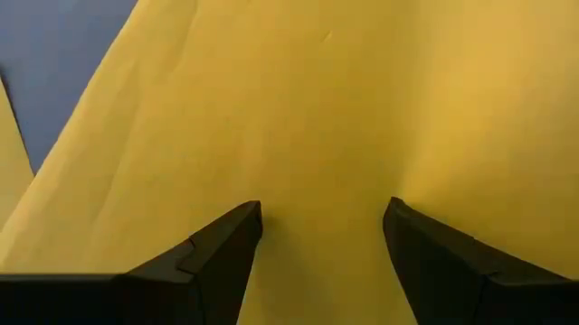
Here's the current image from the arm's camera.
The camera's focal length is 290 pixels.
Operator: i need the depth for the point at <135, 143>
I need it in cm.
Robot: Approximately 12.8 cm.
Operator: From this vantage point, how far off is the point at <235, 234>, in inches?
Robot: Roughly 3.1 in.
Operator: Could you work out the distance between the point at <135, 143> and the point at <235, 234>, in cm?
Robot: Around 7.8 cm, point to point.
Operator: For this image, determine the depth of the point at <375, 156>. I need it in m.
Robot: I'd estimate 0.121 m.
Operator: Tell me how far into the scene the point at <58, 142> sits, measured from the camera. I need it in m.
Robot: About 0.128 m from the camera.
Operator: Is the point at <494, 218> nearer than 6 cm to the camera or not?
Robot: No.
